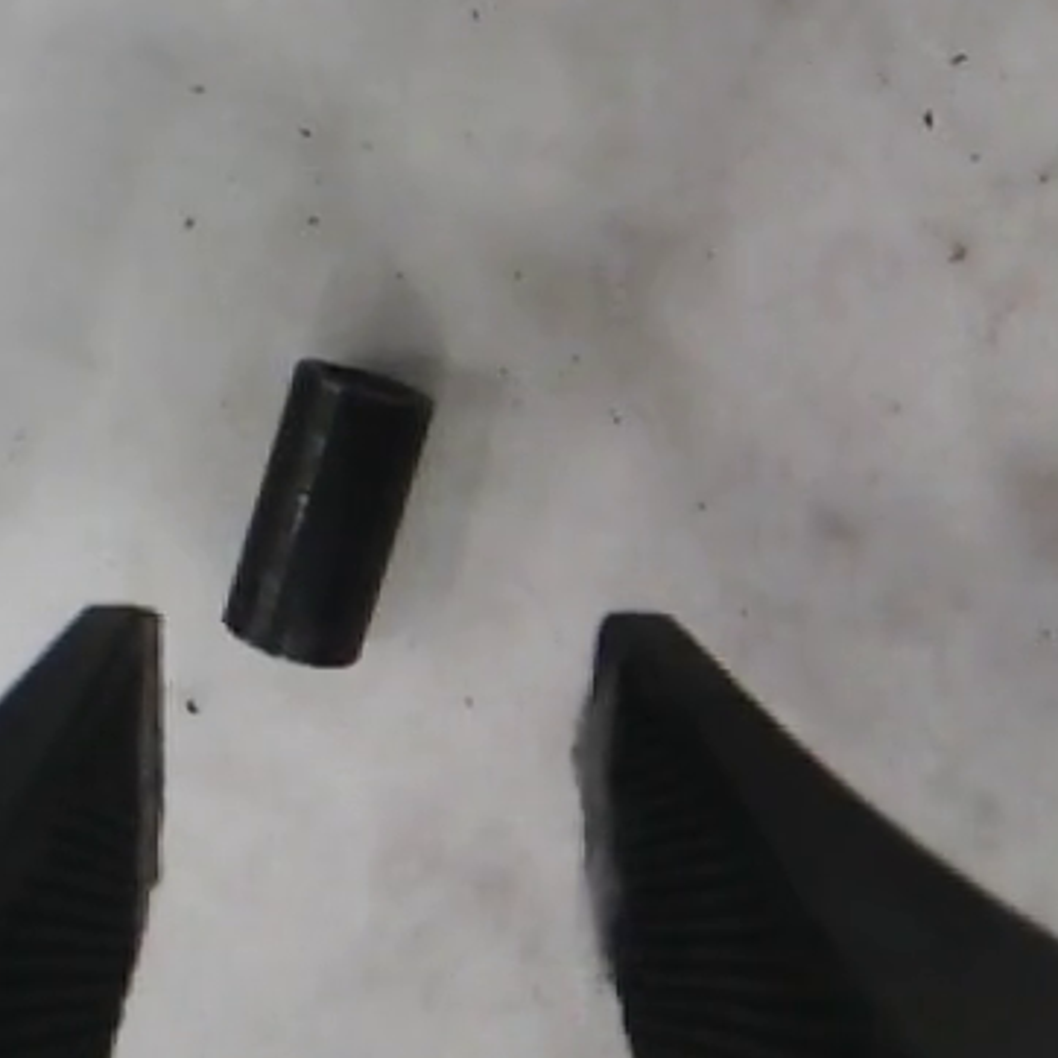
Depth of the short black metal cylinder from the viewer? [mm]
173
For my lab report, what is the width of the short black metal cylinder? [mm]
18
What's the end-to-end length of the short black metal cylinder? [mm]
36
